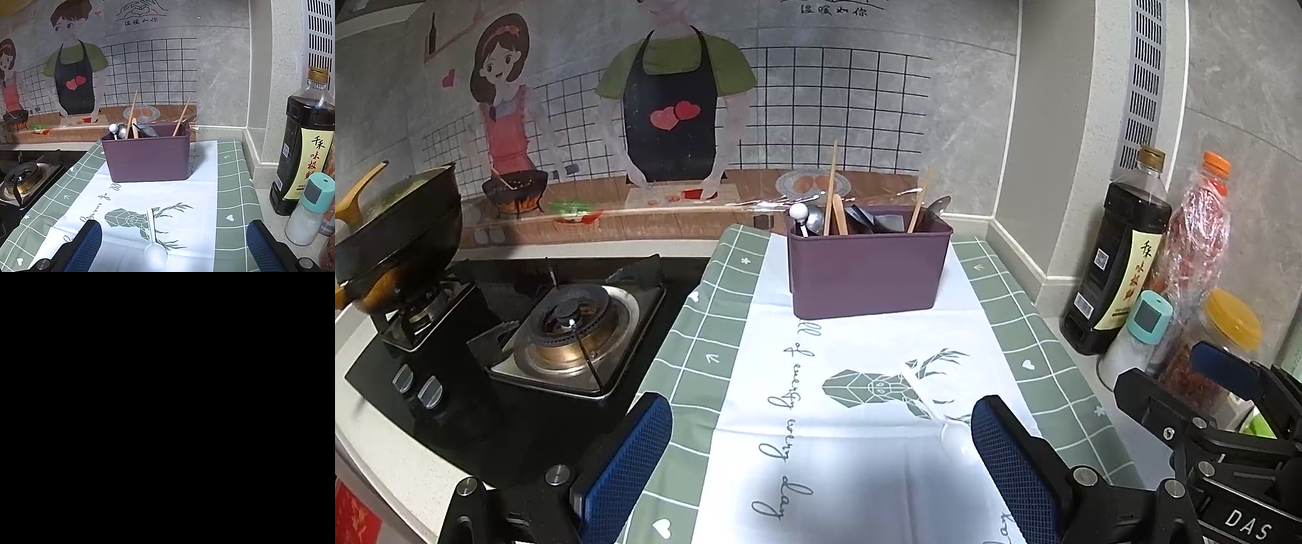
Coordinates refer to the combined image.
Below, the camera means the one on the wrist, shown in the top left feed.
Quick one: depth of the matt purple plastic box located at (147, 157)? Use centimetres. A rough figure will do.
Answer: Somewhere near 41 cm.
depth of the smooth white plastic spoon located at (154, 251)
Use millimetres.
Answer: I'd say 265 mm.
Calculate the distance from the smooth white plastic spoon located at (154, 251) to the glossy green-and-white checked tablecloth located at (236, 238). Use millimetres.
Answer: It's about 131 mm.
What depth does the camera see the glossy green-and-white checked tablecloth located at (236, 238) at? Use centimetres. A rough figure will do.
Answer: About 27 cm from the camera.
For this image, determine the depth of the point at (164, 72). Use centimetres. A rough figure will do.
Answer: That's 54 cm.
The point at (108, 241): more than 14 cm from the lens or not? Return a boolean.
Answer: true
